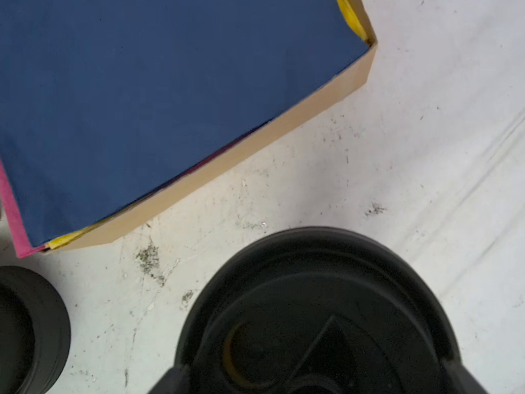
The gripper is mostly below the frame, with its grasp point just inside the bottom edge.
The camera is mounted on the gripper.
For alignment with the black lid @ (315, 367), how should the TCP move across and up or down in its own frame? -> 0.1 centimeters right and 0.9 centimeters up
